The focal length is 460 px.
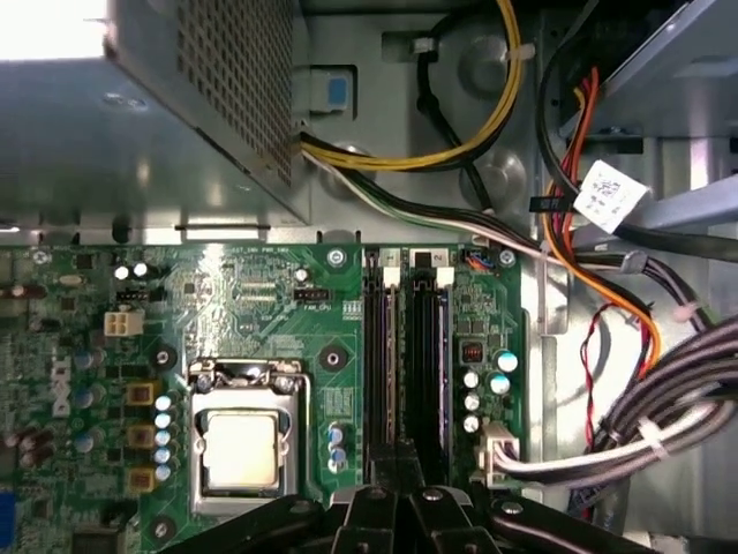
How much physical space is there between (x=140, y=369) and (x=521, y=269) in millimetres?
171

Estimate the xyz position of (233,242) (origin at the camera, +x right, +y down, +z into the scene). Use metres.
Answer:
(-0.058, -0.017, 0.201)

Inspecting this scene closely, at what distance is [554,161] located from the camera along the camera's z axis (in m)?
0.13

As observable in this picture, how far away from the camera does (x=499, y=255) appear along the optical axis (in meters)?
0.19

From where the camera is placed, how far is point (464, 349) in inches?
7.39

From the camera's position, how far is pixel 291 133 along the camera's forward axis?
0.17 m

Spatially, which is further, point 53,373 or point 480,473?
point 53,373

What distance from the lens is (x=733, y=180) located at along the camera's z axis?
9.3 cm

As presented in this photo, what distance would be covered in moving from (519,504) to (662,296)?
0.14m

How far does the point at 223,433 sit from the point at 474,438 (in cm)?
10.3

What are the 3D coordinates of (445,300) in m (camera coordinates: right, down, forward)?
(0.031, 0.007, 0.181)

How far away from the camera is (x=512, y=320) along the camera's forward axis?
0.19 meters

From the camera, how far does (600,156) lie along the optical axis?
0.650ft

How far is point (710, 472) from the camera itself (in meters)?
0.20

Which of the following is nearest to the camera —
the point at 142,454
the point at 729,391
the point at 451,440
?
the point at 729,391

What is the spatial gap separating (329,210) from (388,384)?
8.1 centimetres

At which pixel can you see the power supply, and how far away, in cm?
(174, 104), 7.5 cm

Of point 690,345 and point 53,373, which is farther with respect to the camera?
point 53,373
